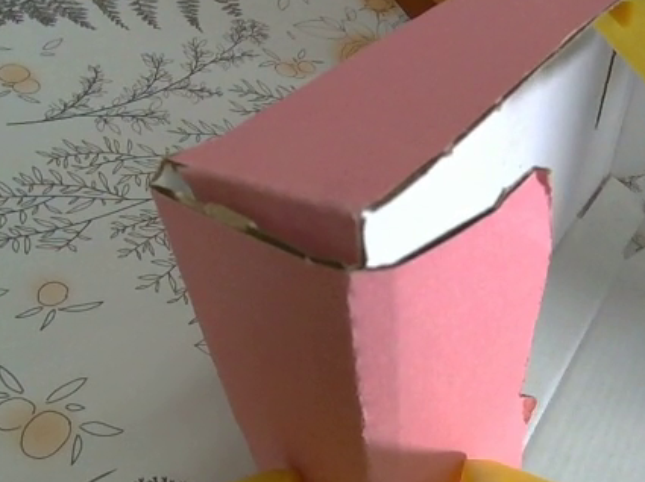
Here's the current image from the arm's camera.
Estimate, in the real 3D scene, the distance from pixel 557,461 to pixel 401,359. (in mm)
149

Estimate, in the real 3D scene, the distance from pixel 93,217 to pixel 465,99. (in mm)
157

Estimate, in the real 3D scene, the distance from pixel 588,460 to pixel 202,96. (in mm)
198

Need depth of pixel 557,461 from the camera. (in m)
0.185

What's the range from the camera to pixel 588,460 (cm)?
18.8

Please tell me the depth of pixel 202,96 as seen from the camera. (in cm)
24.4

